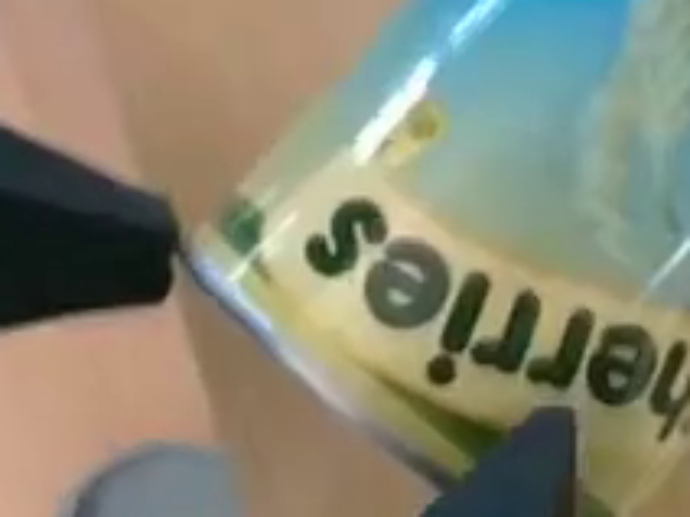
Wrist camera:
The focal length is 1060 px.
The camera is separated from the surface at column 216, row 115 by 19.5 cm.
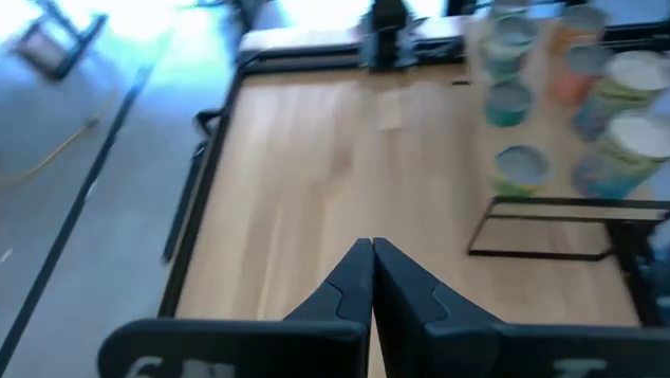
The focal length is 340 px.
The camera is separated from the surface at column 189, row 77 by 241.7 cm.
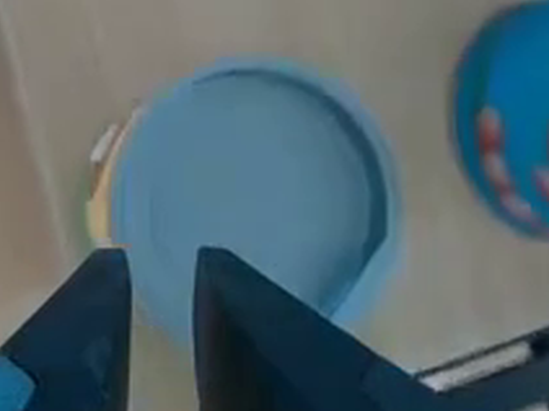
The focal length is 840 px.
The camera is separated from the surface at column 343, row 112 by 18.8 cm.
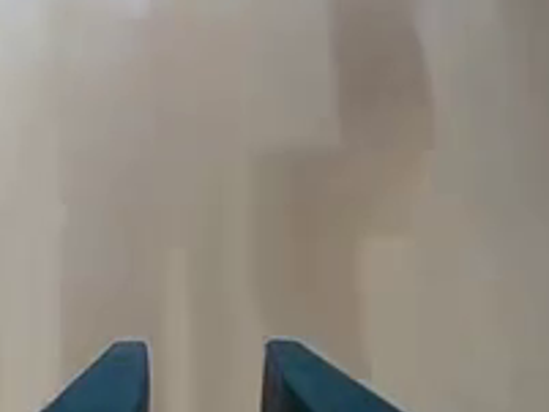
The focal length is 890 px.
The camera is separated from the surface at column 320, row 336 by 42.7 cm.
